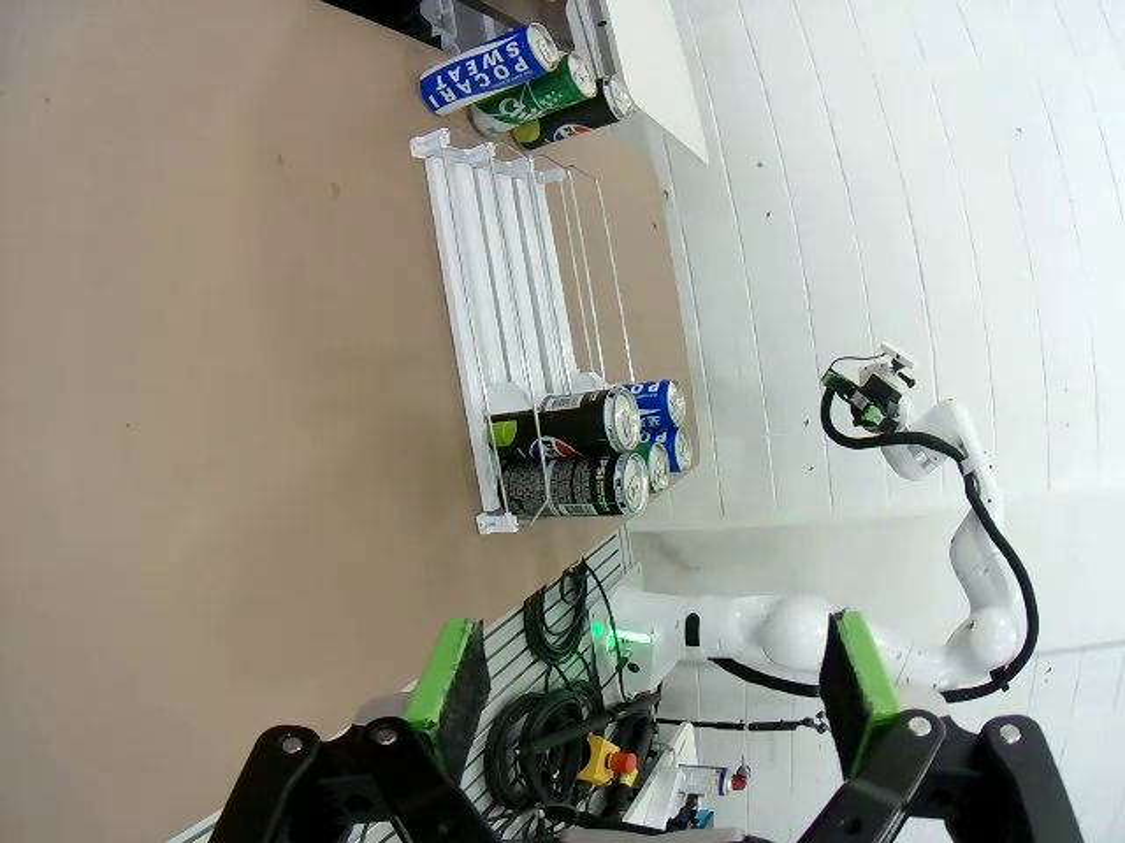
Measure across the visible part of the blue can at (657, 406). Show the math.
Real size ≈ 5.1 cm
Edges: (654, 382), (661, 429)
Apparent size = √((661 − 654)² + (429 − 382)²) = 48 px
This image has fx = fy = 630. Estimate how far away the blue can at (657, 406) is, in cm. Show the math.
Depth = focal length × real size ÷ apparent size = 630 × 5.1 ÷ 48 = 66.9 cm
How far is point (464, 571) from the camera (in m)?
0.572
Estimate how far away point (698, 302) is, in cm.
205.1
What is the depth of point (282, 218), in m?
0.411
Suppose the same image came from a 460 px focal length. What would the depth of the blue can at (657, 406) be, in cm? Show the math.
Depth = focal length × real size ÷ apparent size = 460 × 5.1 ÷ 48 = 48.9 cm
